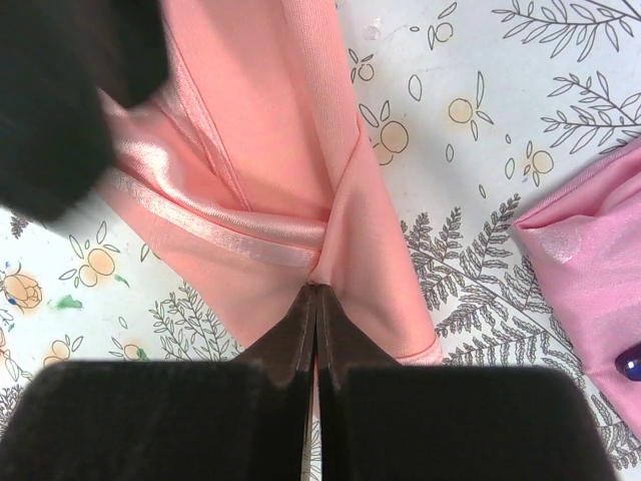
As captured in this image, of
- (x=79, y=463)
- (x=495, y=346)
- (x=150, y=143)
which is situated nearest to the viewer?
(x=79, y=463)

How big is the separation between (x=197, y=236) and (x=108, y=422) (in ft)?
0.368

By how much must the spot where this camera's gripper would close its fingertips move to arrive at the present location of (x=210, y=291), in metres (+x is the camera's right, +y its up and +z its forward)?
(-0.041, 0.001, 0.002)

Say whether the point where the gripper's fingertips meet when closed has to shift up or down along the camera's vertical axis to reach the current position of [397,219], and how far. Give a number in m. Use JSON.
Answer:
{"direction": "up", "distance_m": 0.028}

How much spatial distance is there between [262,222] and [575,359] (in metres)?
0.130

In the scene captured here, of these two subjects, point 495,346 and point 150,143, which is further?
point 495,346

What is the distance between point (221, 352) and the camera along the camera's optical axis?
17.1cm

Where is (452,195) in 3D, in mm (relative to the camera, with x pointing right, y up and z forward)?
(48, 18, 143)

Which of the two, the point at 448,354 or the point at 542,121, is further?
the point at 448,354

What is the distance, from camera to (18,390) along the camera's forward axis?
0.625 feet

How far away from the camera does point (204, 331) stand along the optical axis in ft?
0.556

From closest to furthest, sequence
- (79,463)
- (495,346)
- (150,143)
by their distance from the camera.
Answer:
1. (79,463)
2. (150,143)
3. (495,346)

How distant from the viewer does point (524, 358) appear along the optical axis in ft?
0.503

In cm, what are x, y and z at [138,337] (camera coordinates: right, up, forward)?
(-8.1, -4.1, 17.5)

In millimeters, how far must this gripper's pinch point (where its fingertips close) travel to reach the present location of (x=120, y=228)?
88

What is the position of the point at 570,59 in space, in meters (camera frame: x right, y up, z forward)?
(0.082, 0.061, 0.128)

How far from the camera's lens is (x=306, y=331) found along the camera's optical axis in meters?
0.097

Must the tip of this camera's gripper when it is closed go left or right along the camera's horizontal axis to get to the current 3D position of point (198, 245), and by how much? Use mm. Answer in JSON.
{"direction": "left", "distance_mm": 42}

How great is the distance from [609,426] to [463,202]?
0.355 ft

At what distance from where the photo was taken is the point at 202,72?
13.8 centimetres

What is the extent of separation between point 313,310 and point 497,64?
0.335 ft

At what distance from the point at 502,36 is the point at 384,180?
61mm

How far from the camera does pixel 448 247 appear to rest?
0.484ft

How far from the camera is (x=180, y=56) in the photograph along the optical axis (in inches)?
5.38

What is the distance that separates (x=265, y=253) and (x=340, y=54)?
7.0 centimetres

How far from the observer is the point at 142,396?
0.032 meters

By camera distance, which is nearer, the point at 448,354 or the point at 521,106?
the point at 521,106
